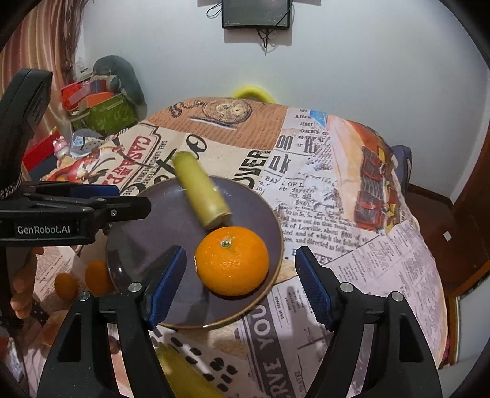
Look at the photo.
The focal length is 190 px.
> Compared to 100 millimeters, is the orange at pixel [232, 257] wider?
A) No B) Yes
A
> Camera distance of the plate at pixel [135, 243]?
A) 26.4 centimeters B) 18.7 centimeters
B
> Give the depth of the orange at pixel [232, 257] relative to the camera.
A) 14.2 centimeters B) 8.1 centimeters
A
